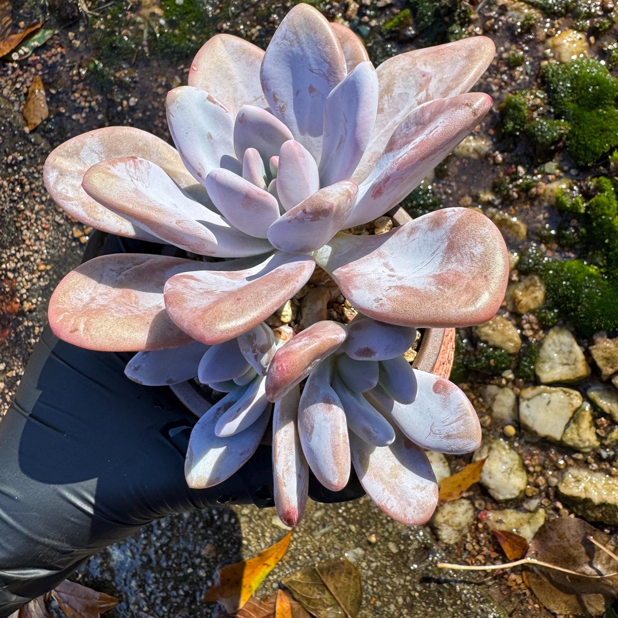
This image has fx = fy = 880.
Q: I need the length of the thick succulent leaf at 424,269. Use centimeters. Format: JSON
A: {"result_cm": 5.8}
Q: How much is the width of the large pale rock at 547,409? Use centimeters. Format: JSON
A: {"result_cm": 3.3}
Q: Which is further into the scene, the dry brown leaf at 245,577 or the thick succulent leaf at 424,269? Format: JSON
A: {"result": "dry brown leaf"}
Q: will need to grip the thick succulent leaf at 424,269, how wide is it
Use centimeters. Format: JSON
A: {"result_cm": 3.6}
